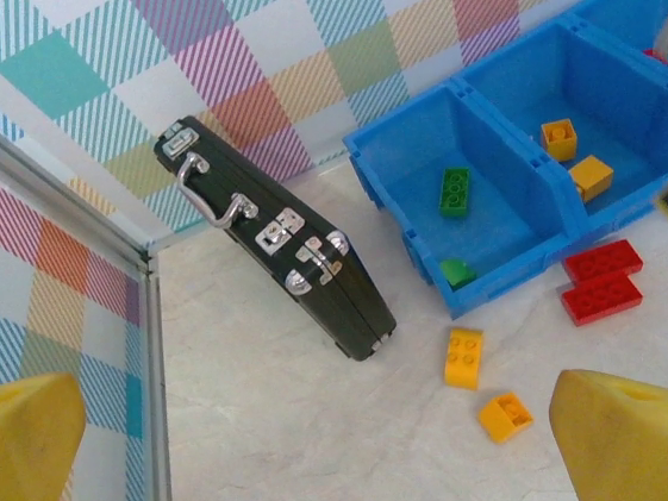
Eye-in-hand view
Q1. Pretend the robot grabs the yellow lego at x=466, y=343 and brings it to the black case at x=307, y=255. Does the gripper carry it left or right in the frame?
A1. left

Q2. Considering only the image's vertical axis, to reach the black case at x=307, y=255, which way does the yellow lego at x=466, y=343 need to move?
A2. up

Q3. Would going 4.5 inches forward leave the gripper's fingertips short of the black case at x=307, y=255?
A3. yes

